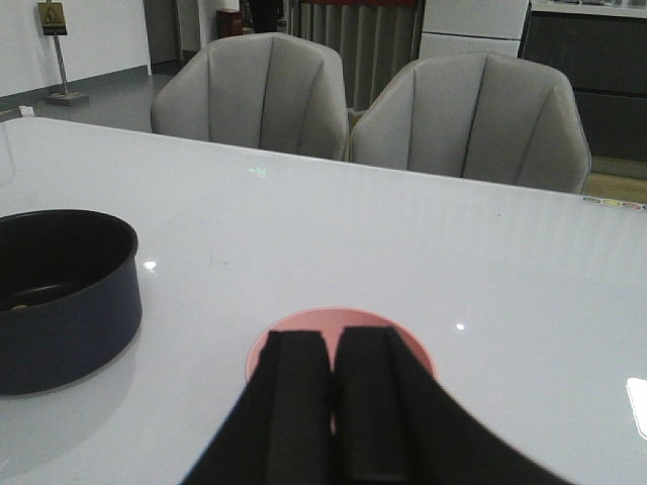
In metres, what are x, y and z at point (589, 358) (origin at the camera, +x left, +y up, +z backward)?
(-0.245, -0.118, -0.467)

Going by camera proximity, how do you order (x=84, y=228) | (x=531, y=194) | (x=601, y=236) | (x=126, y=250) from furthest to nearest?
(x=531, y=194) > (x=601, y=236) > (x=84, y=228) > (x=126, y=250)

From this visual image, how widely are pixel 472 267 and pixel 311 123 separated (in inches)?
25.85

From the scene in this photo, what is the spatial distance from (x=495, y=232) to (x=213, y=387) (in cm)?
44.2

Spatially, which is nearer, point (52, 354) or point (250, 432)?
point (250, 432)

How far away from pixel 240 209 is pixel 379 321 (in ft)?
1.173

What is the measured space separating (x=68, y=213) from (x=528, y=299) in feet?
1.610

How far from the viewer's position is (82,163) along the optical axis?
857mm

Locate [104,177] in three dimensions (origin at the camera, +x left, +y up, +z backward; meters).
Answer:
(0.360, 0.089, -0.806)

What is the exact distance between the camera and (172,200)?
0.737 meters

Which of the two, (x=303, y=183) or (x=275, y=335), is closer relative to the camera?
(x=275, y=335)

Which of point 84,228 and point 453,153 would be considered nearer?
point 84,228

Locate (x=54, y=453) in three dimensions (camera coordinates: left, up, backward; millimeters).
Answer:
(194, -157, -354)

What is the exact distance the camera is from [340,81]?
1.143m

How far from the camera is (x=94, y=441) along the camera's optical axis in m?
0.365

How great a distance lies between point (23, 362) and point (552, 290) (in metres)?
0.519

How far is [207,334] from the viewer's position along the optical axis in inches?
18.57

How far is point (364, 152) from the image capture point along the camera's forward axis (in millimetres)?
1089

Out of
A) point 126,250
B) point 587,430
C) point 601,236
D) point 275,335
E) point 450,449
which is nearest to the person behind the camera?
point 450,449

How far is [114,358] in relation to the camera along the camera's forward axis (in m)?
0.438

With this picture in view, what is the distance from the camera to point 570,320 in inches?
20.31

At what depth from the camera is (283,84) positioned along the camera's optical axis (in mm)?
1194

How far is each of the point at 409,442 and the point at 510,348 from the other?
43.3cm
